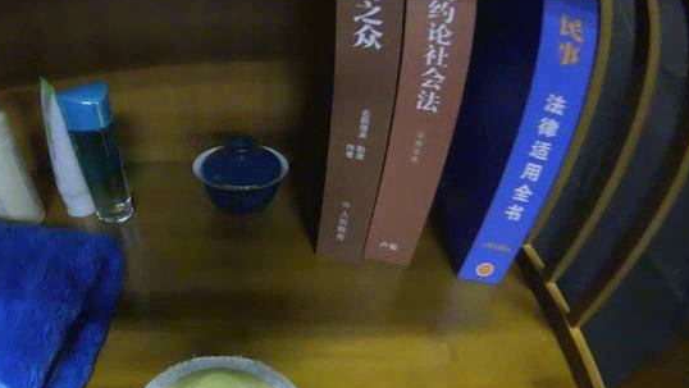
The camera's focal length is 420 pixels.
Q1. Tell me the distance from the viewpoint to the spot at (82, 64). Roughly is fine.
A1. The spot at (82, 64) sits about 13 inches away.

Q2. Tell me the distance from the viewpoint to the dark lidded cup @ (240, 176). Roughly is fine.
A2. The dark lidded cup @ (240, 176) sits about 13 inches away.

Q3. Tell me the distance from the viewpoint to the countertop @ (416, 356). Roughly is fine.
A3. The countertop @ (416, 356) sits about 10 inches away.

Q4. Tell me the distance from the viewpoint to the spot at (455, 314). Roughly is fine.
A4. The spot at (455, 314) sits about 11 inches away.

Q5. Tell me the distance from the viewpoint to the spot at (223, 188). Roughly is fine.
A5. The spot at (223, 188) sits about 12 inches away.

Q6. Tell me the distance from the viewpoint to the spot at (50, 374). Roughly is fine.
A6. The spot at (50, 374) sits about 7 inches away.

